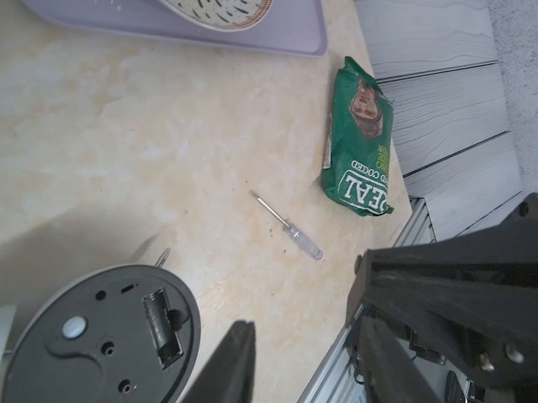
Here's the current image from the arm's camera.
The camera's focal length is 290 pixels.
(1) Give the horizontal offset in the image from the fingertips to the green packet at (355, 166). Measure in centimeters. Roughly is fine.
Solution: Centering the tool tip on the green packet at (355, 166) calls for a sideways translation of 9 centimetres right.
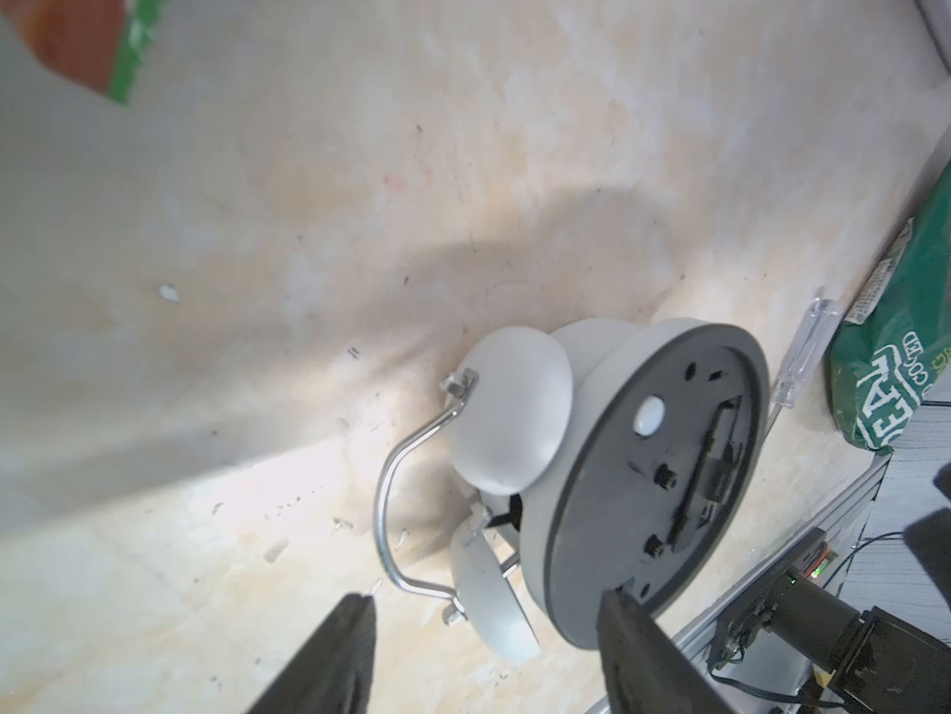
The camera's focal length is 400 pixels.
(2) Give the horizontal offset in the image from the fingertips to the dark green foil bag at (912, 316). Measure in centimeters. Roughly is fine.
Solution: Centering the tool tip on the dark green foil bag calls for a sideways translation of 32 centimetres right.
